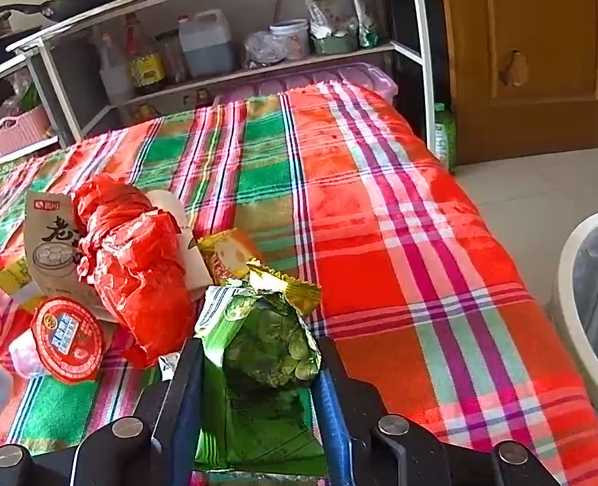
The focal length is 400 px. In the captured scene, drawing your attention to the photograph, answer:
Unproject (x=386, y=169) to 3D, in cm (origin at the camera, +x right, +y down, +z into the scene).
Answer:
(6.7, -5.5, 29.7)

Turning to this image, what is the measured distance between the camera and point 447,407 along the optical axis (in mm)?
146

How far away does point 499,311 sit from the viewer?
177mm

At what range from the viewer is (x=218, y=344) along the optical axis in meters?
0.103

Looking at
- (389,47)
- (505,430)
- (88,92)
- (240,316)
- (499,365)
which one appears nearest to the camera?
(240,316)

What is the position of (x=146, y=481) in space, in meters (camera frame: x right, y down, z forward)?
(-0.026, 0.043, 0.060)

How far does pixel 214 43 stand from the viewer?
114.6 cm

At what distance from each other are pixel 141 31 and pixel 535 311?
133.3 centimetres

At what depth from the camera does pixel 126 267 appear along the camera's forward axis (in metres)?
0.171

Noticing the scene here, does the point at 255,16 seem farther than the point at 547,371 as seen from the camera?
Yes

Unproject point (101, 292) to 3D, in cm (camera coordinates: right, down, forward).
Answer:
(-9.0, 2.3, 17.0)

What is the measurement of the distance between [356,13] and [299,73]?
0.929 feet

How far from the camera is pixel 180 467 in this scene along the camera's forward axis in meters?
0.069

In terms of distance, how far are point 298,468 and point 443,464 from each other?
5.3cm

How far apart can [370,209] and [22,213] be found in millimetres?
363

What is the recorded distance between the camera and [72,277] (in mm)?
207

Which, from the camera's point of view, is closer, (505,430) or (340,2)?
(505,430)

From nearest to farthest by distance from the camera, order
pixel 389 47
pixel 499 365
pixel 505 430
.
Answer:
pixel 505 430 → pixel 499 365 → pixel 389 47

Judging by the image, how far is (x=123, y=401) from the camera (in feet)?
0.557

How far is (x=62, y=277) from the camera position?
0.666ft

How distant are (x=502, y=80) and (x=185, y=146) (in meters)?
1.122

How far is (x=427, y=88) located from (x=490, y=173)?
0.395 metres

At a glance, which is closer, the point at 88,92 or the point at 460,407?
the point at 460,407
